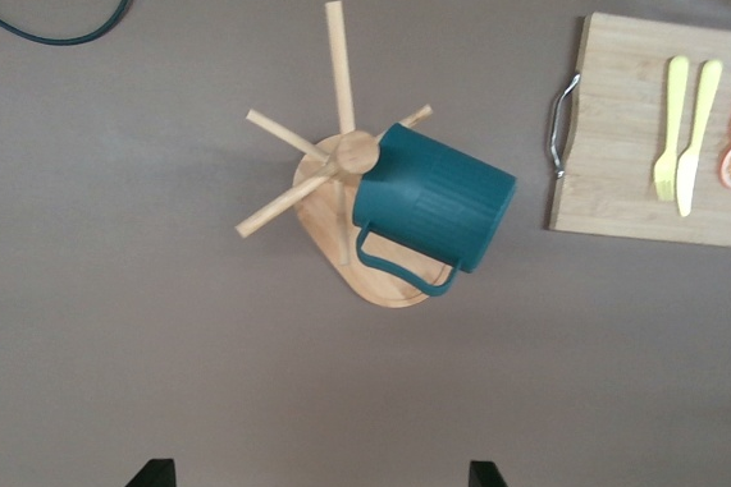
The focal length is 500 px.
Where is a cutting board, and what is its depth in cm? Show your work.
Pixel: (603, 196)
Edges: (654, 238), (677, 24)
Size in the image = √((677 - 654)² + (238 - 24)²) = 215 px
Real size ≈ 23.8 cm
Distance = focal length × real size / size in the image = 500 × 23.8 / 215 = 55.3 cm
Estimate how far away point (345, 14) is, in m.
0.532
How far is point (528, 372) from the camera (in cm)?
64.1
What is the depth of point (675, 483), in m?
0.700
